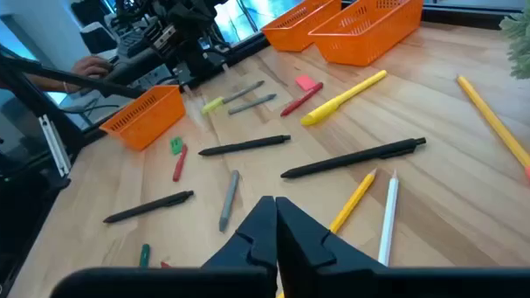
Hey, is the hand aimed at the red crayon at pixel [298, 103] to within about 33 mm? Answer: No
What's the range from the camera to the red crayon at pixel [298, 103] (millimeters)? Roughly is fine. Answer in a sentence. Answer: From the viewpoint of this photo, the red crayon at pixel [298, 103] is 421 mm away.
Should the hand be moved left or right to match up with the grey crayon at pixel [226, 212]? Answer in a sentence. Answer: In the photo, the grey crayon at pixel [226, 212] is found to the left of the gripper.
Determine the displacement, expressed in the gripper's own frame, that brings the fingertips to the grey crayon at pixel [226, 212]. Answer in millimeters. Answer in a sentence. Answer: It's 36 mm left, 105 mm down and 169 mm forward in the gripper's frame.
